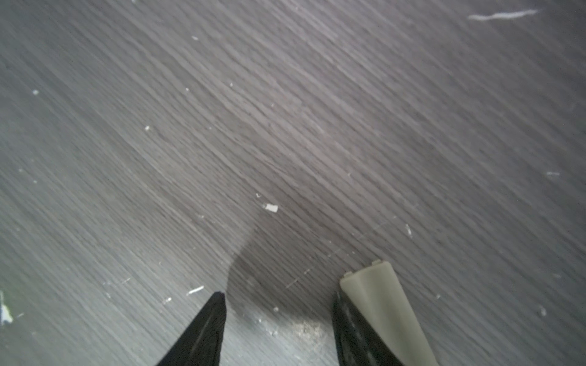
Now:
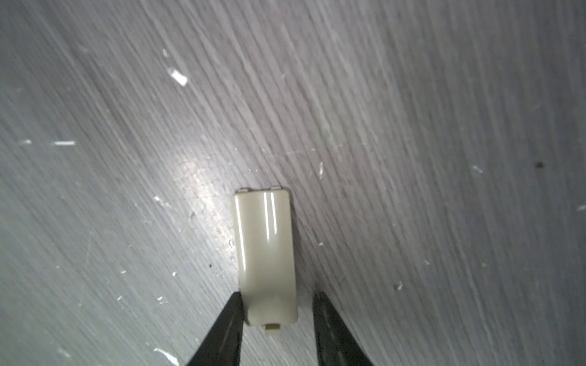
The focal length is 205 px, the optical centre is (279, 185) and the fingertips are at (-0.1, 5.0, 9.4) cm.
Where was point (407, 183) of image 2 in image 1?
[492, 210]
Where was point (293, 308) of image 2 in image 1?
out of view
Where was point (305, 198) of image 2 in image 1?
[405, 259]
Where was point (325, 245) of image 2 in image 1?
[443, 296]
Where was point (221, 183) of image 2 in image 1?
[326, 274]
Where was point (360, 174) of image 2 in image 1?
[445, 220]
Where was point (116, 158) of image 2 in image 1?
[237, 287]
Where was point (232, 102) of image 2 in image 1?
[315, 208]
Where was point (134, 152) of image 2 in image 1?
[250, 276]
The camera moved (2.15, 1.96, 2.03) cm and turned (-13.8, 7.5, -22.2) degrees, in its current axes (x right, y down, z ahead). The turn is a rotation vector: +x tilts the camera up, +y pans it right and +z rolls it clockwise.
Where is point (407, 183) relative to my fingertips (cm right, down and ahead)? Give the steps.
In image 1: (492, 210)
Lens distortion: small
Without the rotation = (492, 210) rotated by (13.8, -7.5, 22.2) degrees = (424, 224)
Disparity in y = 224 - 183 = 41 px
Pixels from centre = 224 - 185 = 39 px
Depth = (focal length · move down - pixels from centre · move ahead) / disparity = (205 · 1.96 - 39 · 2.03) / 41 = (401.8 - 79.17) / 41 = 322.63 / 41 = 7.9 cm
Right of the camera = (x - centre x) · depth / focal length = (407 - 279) · 7.9 / 205 = 4.9 cm
Down from the camera = (y - centre y) · depth / focal length = (183 - 185) · 7.9 / 205 = -0.1 cm
Offset = (right, down, depth) - fingertips = (4.9, -0.1, 7.9) - (-0.1, 5.0, 9.4) = (5.0, -5.1, -1.5) cm
Between the fingers? no
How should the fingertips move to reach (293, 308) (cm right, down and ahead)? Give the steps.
In image 1: out of view, so can't triangulate
Depth ≈ 8.6 cm
Right of the camera ≈ 0.6 cm
Down from the camera ≈ 4.9 cm
Offset = (right, down, depth) - fingertips = (0.6, 4.9, 8.6) - (-0.1, 5.0, 9.4) = (0.7, -0.1, -0.8) cm
Between the fingers? yes
